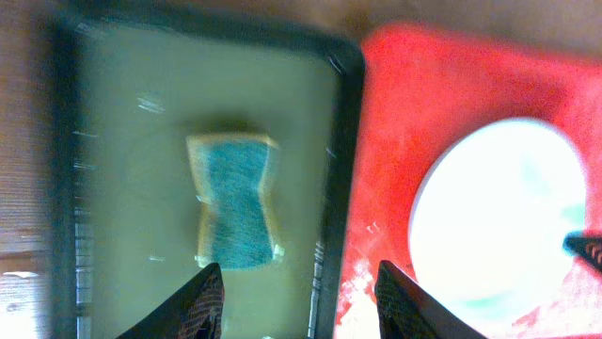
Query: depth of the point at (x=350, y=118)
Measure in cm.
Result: 22.3 cm.
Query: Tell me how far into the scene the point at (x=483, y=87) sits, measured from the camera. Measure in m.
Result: 0.269 m.
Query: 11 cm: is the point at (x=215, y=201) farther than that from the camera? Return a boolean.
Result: True
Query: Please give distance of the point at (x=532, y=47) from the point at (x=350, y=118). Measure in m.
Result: 0.200 m.
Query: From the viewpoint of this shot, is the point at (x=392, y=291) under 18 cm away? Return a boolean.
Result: True
